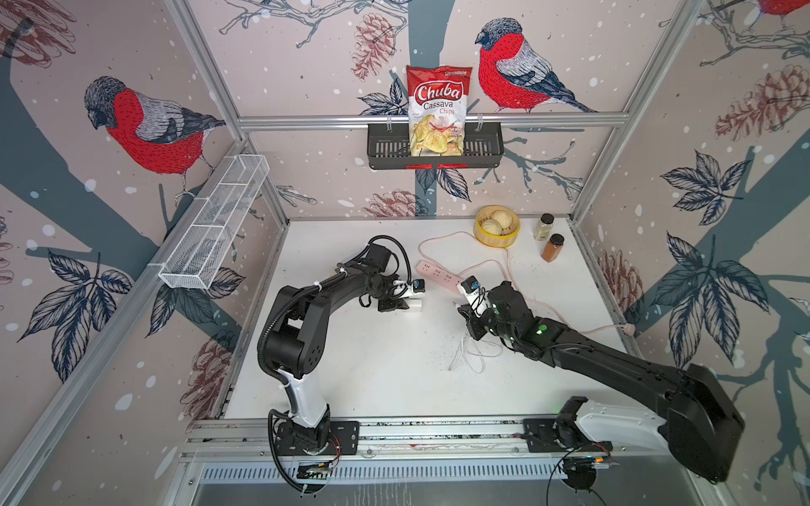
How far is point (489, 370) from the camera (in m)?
0.860
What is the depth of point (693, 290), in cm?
76.0
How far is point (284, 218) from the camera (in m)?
1.255
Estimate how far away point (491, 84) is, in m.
0.906
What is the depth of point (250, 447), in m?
0.744
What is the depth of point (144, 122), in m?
0.656
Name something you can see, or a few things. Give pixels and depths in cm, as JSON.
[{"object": "clear spice jar", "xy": [542, 232], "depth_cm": 112.0}, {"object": "white wire mesh shelf", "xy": [204, 243], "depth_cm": 74.5}, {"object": "yellow bowl", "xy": [498, 227], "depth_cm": 111.6}, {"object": "aluminium base rail", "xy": [424, 451], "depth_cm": 73.4}, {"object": "Chuba cassava chips bag", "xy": [437, 95], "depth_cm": 86.3}, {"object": "brown spice jar", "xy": [551, 251], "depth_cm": 106.4}]
